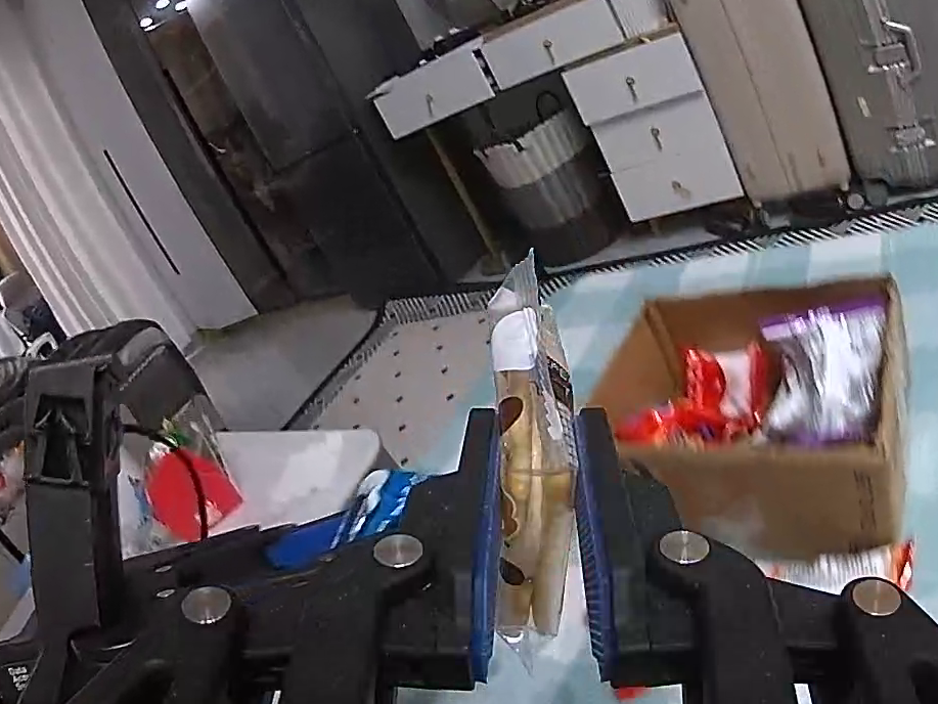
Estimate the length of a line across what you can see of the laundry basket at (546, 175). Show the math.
True size ≈ 48.3 cm
Edges: (527, 131), (588, 256)
Apparent size = √((588 - 527)² + (256 - 131)²) = 139 px
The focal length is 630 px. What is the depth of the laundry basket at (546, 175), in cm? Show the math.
Distance = focal length × true size / apparent size = 630 × 48.3 / 139 = 218.9 cm
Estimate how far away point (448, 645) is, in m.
0.066
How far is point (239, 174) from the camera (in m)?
2.744
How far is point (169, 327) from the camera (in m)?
3.507
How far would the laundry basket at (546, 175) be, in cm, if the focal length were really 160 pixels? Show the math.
Distance = focal length × true size / apparent size = 160 × 48.3 / 139 = 55.6 cm
